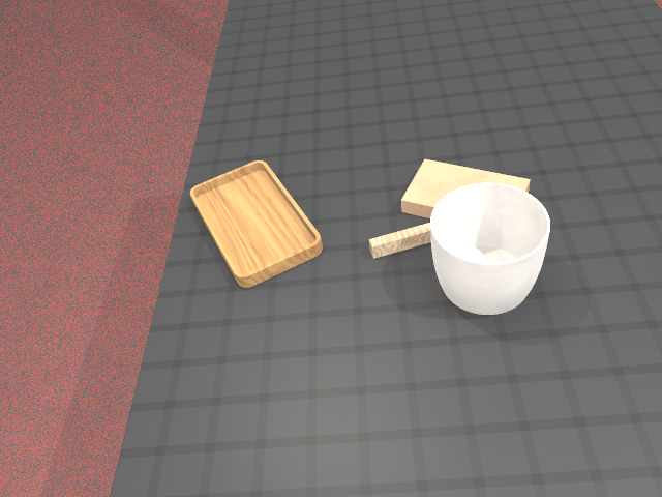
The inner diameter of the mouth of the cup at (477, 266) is 9 cm.
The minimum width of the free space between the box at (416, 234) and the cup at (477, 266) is 2 cm.
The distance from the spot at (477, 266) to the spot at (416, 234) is 12 cm.
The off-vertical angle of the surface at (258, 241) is 90 degrees.
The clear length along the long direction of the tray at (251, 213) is 15 cm.
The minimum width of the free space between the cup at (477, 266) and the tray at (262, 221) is 12 cm.
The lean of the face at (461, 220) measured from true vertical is 5 degrees.
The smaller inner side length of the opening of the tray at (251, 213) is 9 cm.
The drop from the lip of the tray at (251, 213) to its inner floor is 1 cm.
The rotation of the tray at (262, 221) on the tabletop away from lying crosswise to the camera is 63 degrees.
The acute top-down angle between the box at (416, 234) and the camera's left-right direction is 14 degrees.
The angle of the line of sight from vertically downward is 44 degrees.
